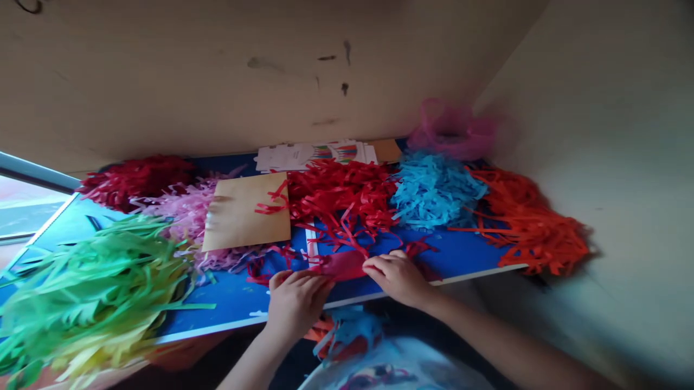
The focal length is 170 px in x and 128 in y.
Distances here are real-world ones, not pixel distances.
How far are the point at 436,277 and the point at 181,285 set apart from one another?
487 mm

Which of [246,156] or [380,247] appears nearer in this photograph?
[380,247]

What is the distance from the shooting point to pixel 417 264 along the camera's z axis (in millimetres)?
353

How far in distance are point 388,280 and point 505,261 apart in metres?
0.279

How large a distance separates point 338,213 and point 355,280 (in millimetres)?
213

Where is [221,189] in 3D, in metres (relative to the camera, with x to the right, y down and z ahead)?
(-0.316, -0.017, 0.416)

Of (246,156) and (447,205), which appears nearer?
(447,205)

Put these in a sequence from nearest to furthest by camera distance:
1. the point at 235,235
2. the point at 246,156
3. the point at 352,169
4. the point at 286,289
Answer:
the point at 286,289
the point at 235,235
the point at 352,169
the point at 246,156

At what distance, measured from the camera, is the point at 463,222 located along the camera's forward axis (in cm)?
41.5

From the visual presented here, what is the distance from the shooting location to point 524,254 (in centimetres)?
37.4

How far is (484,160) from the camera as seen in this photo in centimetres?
54.9

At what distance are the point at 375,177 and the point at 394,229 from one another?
0.184m

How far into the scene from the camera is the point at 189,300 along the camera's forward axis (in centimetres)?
31.4

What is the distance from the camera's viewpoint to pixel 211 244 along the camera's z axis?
34.1 centimetres

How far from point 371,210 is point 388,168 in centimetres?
17.6

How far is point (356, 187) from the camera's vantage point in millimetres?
450

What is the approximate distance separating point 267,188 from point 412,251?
38.6 centimetres

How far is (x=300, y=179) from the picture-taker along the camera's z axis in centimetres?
44.6

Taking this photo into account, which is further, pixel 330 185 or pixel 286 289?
pixel 330 185

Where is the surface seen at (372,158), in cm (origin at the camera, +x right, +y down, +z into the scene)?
(6.7, -15.2, 53.4)

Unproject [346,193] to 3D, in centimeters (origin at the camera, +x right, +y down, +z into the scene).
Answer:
(-1.4, -0.6, 44.0)

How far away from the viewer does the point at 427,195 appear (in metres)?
0.381

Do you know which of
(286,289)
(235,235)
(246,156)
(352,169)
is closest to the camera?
(286,289)
